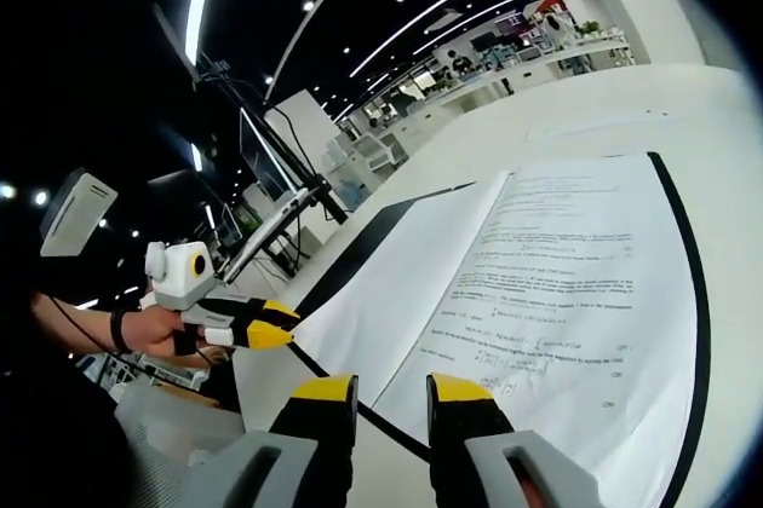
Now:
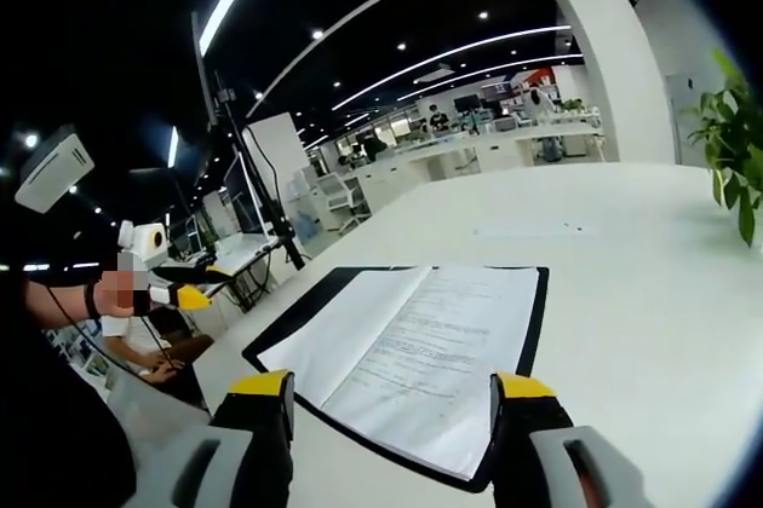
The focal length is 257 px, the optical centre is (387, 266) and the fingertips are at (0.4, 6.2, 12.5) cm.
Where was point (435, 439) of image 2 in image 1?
[611, 456]
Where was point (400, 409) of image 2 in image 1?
[526, 401]
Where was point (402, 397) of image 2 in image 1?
[522, 375]
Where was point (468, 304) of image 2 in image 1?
[580, 202]
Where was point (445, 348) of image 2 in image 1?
[572, 273]
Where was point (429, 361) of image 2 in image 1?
[552, 298]
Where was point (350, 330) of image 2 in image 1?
[412, 272]
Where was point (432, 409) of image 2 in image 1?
[588, 393]
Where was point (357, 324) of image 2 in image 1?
[421, 262]
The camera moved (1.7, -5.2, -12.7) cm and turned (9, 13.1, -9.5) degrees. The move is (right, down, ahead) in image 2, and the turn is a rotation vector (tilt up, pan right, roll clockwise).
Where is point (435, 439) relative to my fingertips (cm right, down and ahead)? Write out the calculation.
Match in image 1: (611, 456)
Lens distortion: too large to triangulate
Depth by eye ≈ 18.1 cm
Right of the camera ≈ 4.1 cm
Down from the camera ≈ 14.8 cm
Offset = (right, down, depth) - fingertips = (4.1, 14.8, 18.1) - (0.4, 6.2, 12.5) = (3.7, 8.6, 5.6) cm
Is that point where the fingertips would close? no
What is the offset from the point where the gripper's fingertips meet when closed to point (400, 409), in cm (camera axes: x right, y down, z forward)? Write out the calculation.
Match in image 1: (526, 401)
Lens distortion: noticeable, but triangulation still works here
Corrected for the turn = (526, 401) rotated by (-9, -13.1, 9.5) degrees = (441, 460)
Disparity in y = 460 - 409 = 51 px
Pixels from centre = 460 - 266 = 194 px
Depth = (focal length · move down - pixels from centre · move ahead) / disparity = (257 · (-5.2) - 194 · (-12.7)) / 51 = (-1336.4 - (-2463.8)) / 51 = 1127.4 / 51 = 22.1 cm
Right of the camera ≈ 1.2 cm
Down from the camera ≈ 13.9 cm
Offset = (right, down, depth) - fingertips = (1.2, 13.9, 22.1) - (0.4, 6.2, 12.5) = (0.8, 7.7, 9.6) cm
Is that point where the fingertips would close? no
